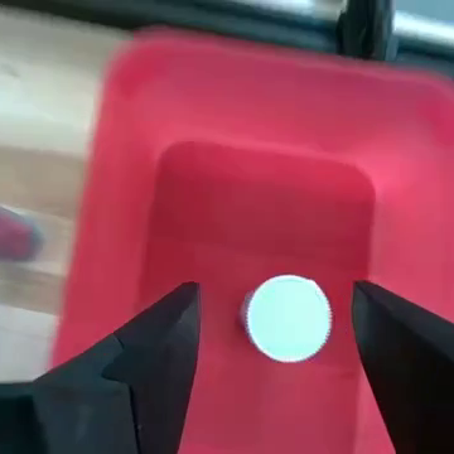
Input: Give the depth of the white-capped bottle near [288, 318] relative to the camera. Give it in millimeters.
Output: 127
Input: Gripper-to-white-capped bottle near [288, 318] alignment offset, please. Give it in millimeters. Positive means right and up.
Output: (4, -16)
